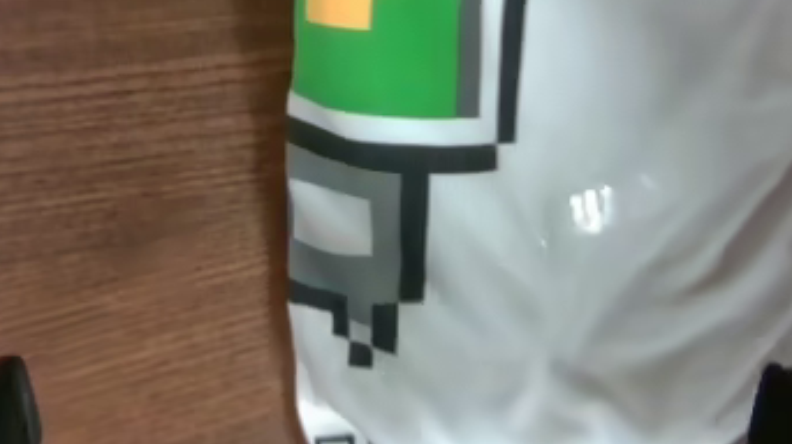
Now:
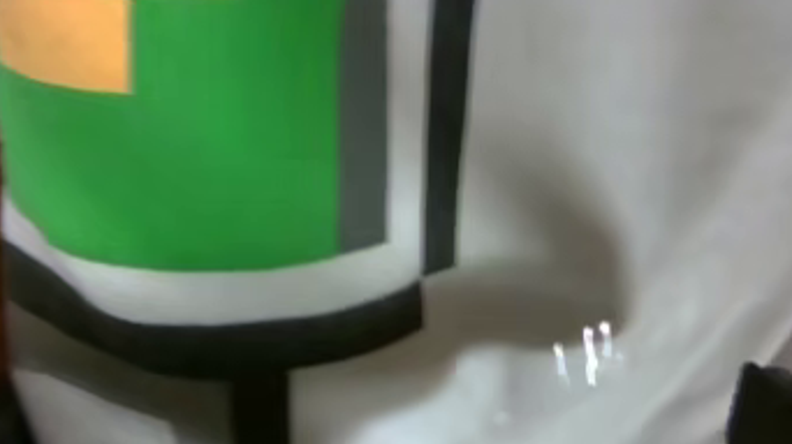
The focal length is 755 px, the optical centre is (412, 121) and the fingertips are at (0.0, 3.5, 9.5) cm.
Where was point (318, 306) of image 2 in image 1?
[443, 141]
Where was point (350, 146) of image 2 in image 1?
[462, 66]
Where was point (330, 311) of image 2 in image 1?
[449, 145]
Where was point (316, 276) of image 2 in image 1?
[443, 125]
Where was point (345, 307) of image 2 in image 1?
[457, 144]
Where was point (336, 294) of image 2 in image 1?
[453, 137]
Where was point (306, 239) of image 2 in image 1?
[439, 107]
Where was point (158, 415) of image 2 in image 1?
[363, 196]
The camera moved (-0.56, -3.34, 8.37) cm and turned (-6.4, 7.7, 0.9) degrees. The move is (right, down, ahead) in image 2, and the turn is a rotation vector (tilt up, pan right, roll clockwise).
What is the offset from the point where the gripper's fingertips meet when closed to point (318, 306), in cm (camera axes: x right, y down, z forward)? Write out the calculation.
Same point in image 1: (443, 141)
Lens distortion: small
With the camera's turn undone = (443, 141) rotated by (6.4, -7.7, -0.9) degrees = (341, 57)
Parallax in y = 57 − 306 = -249 px
Pixels from centre = 57 − 121 = -64 px
Depth = (focal length × move down − pixels from centre × move ahead) / parallax = (755 × (-3.34) − (-64) × 8.37) / (-249) = (-2521.7 − (-535.68)) / (-249) = -1986.02 / (-249) = 8.0 cm
Right of the camera = (x − centre x) × depth / focal length = (318 − 412) × 8.0 / 755 = -1.0 cm
Down from the camera = (y − centre y) × depth / focal length = (306 − 121) × 8.0 / 755 = 2.0 cm
Offset = (right, down, depth) − fingertips = (-1.0, 2.0, 8.0) − (0.0, 3.5, 9.5) = (-1.0, -1.5, -1.5) cm
Is that point where the fingertips would close? no
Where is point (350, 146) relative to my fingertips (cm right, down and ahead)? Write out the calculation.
Same point in image 1: (462, 66)
Lens distortion: small
With the camera's turn undone = (462, 66) rotated by (6.4, -7.7, -0.9) degrees = (359, -20)
Parallax in y = -20 − 146 = -166 px
Pixels from centre = -20 − 121 = -141 px
Depth = (focal length × move down − pixels from centre × move ahead) / parallax = (755 × (-3.34) − (-141) × 8.37) / (-166) = (-2521.7 − (-1180.17)) / (-166) = -1341.53 / (-166) = 8.1 cm
Right of the camera = (x − centre x) × depth / focal length = (350 − 412) × 8.1 / 755 = -0.7 cm
Down from the camera = (y − centre y) × depth / focal length = (146 − 121) × 8.1 / 755 = 0.3 cm
Offset = (right, down, depth) − fingertips = (-0.7, 0.3, 8.1) − (0.0, 3.5, 9.5) = (-0.7, -3.2, -1.4) cm
Is that point where the fingertips would close? no
